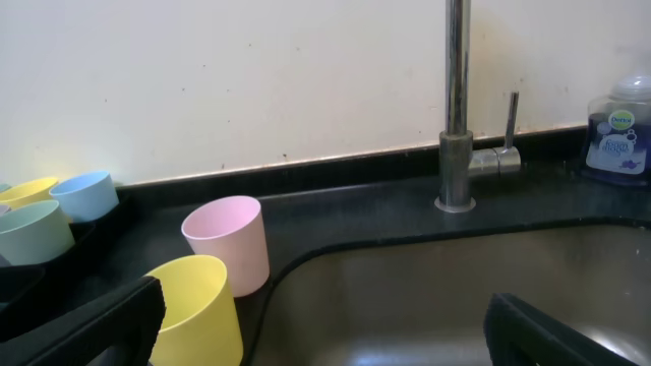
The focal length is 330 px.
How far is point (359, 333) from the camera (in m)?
0.419
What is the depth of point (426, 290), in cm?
39.7
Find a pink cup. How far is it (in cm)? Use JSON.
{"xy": [228, 241], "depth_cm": 30.2}
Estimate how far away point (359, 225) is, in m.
0.406
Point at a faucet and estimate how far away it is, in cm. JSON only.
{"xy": [457, 112], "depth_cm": 35.6}
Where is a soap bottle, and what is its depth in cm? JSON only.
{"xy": [619, 132], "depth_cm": 37.6}
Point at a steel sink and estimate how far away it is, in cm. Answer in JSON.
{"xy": [458, 295], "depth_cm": 39.8}
